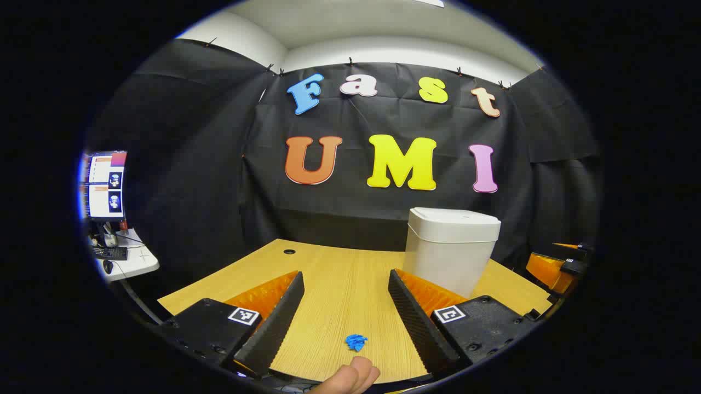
**I want the one farther from the camera, pixel column 348, row 284 or pixel column 387, row 83.**
pixel column 387, row 83

**Distance from pixel column 225, row 110 to pixel column 256, row 100? I need it in centimetres. Leave out the unit.**
24.1

**Compare pixel column 446, row 260 with pixel column 466, row 112: which one is closer to the camera?**
pixel column 446, row 260

**depth of pixel column 225, row 110
I need it in centimetres. Leave out the unit.**
57.3

**Say the depth of pixel column 256, row 100. I need it in centimetres. Leave out the unit.**
74.5

**Let me know the depth of pixel column 267, row 117. I need it in centimetres. Leave out the unit.**
77.9

**How much is the distance from pixel column 387, row 83 to pixel column 446, row 260? I need it in centimetres. Leave out the unit.**
105.2

